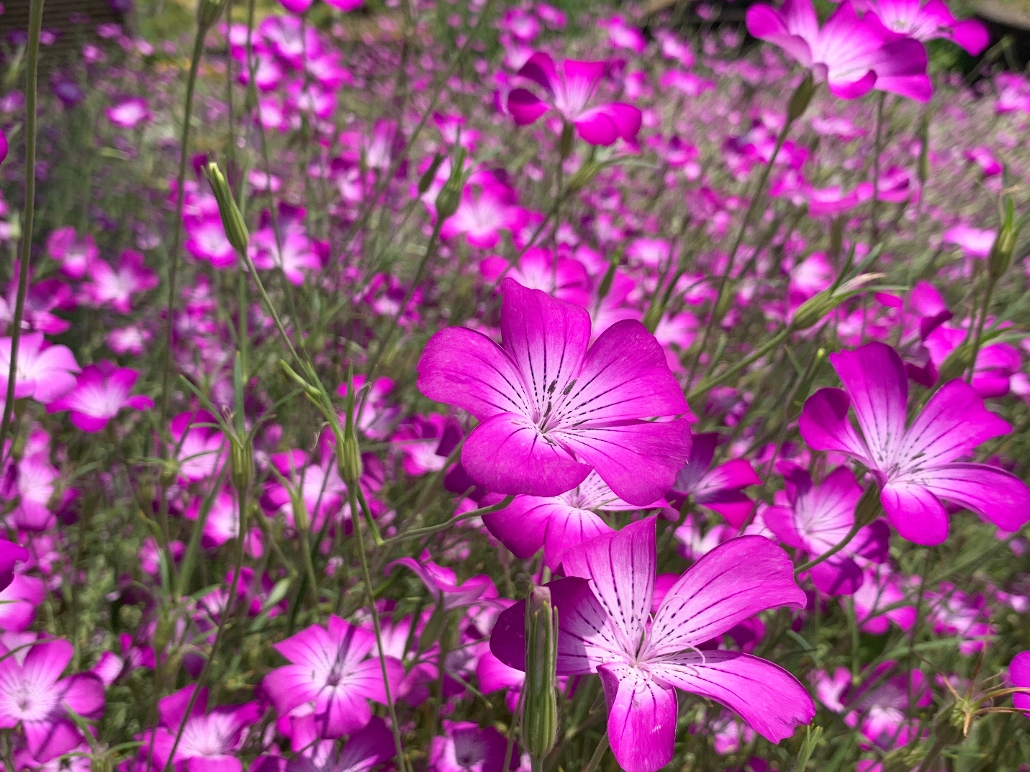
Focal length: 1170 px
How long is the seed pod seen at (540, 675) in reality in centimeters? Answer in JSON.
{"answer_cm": 2.5}

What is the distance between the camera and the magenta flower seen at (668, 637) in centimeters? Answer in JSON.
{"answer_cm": 20.0}

